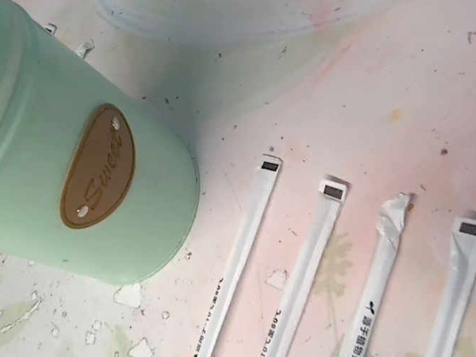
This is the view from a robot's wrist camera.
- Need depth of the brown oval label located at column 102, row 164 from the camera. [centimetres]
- 23.1 cm
